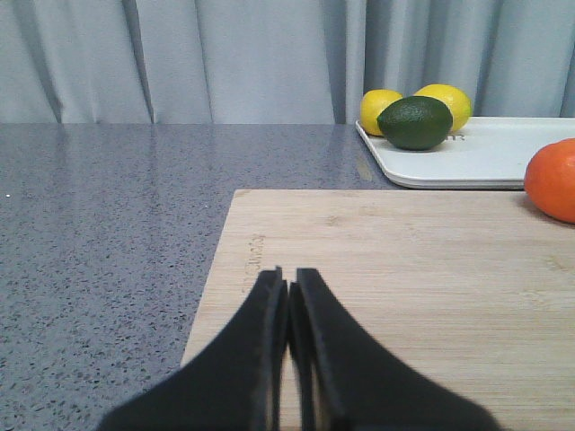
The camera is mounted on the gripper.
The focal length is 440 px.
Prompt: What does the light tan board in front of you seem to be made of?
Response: Wood, or something wood-like

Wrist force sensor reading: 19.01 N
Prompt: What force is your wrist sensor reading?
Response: My wrist force sensor reads 19.01 N.

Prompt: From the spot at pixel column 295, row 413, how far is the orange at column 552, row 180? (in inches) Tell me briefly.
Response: 10.1 inches

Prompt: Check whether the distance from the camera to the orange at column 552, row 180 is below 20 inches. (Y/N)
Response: Y.

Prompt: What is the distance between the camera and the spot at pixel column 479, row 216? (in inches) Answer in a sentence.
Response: The camera is 13.4 inches from the spot at pixel column 479, row 216.

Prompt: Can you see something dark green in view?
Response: Yes, there is a dark green item at the back right.

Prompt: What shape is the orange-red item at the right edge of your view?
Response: It looks round, like a ball.

